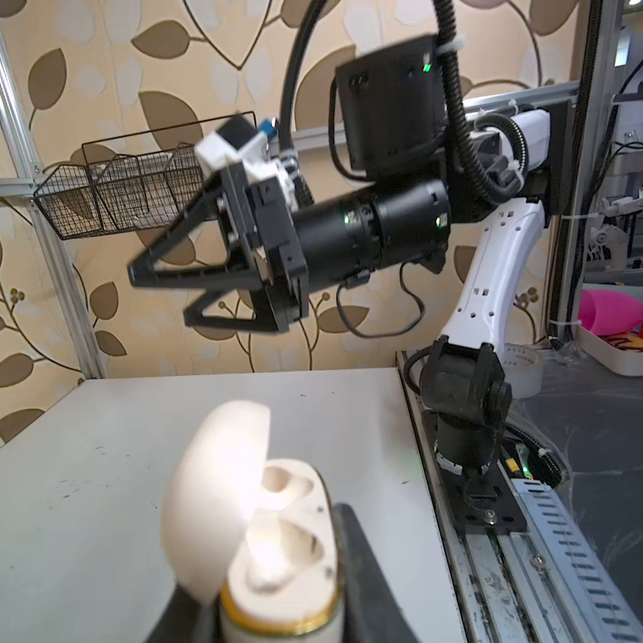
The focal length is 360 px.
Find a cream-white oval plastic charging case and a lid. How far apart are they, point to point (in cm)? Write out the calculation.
Cream-white oval plastic charging case: at (246, 528), depth ~ 6.7 cm
Lid: at (210, 499), depth ~ 6.7 cm
Difference across the image ~ 0.8 cm
Depth difference = 6.7 - 6.7 = 0.0 cm
Straight-line distance = sqrt(difference across the image**2 + depth difference**2) = sqrt(0.8**2 + 0.0**2) = 0.8 cm
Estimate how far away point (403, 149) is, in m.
0.227
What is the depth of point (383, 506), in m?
0.419
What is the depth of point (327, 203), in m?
0.245
